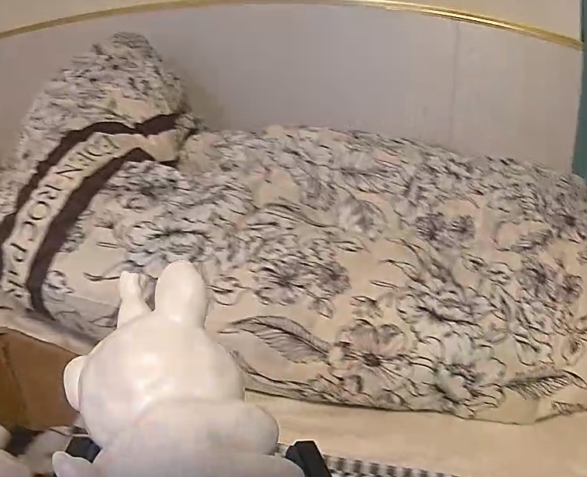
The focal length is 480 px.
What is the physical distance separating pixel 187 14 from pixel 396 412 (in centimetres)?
116.5

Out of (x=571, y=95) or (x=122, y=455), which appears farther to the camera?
(x=571, y=95)

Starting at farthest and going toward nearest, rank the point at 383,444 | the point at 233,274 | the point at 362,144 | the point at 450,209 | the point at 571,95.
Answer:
the point at 571,95 → the point at 362,144 → the point at 450,209 → the point at 233,274 → the point at 383,444

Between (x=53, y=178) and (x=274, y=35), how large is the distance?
0.784 meters

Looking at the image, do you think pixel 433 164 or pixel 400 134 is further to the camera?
pixel 400 134

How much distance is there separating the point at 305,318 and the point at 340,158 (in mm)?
327

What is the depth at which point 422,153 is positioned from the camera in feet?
2.695

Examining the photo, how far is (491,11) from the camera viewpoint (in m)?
1.029

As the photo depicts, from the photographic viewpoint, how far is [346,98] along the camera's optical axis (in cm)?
120.9

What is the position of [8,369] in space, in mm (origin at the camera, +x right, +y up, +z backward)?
(-304, -134, -433)

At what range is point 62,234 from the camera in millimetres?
612

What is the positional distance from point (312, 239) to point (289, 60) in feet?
2.448

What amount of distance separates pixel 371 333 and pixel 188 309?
467 mm

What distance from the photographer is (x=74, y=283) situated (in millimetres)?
588

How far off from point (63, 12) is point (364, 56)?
0.973 meters

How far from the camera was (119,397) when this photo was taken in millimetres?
101

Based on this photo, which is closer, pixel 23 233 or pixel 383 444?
pixel 383 444

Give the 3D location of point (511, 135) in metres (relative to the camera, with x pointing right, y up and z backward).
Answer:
(0.558, 0.277, -1.113)

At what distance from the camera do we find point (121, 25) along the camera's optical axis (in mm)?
1303

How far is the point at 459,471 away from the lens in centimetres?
47.5

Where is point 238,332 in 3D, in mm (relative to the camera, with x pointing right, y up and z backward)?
(-66, -112, -565)

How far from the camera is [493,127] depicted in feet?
3.676

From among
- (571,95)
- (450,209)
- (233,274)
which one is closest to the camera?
(233,274)
